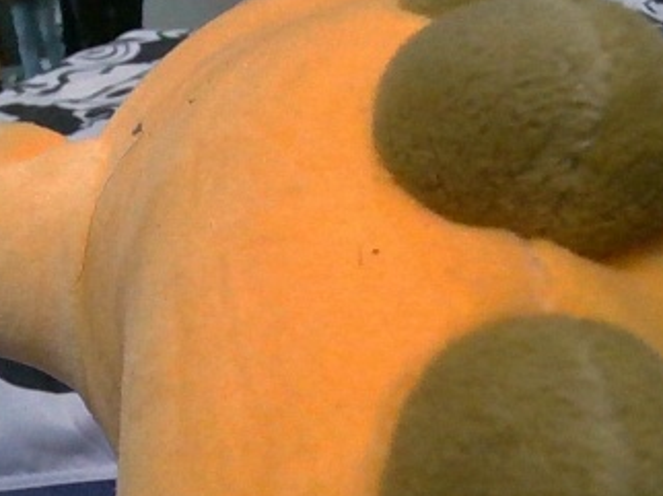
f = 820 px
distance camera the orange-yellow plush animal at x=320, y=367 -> 55 mm
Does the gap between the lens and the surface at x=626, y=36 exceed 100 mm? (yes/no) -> no
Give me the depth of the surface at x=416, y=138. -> 60 mm
